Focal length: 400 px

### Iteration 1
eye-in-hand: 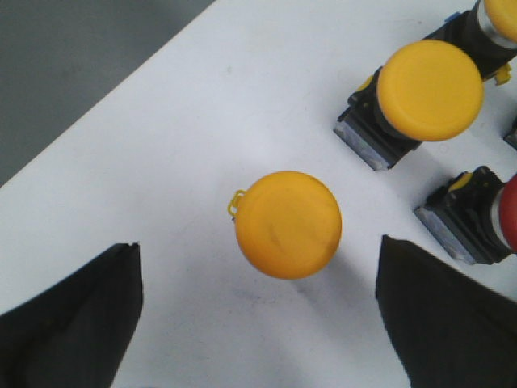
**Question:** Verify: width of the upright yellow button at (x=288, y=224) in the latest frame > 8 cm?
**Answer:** No


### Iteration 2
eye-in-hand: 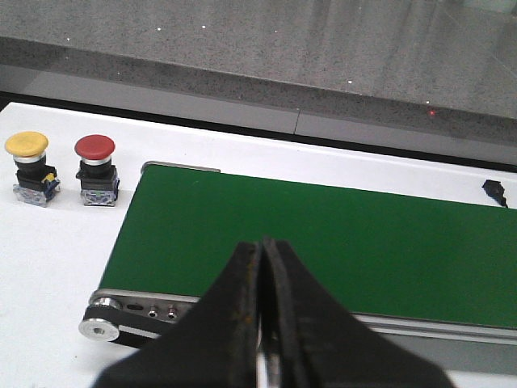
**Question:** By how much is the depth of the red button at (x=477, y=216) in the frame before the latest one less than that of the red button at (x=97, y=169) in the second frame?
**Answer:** 25.1 cm

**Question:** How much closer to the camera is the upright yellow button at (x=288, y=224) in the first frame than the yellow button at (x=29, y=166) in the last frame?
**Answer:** 26.6 cm

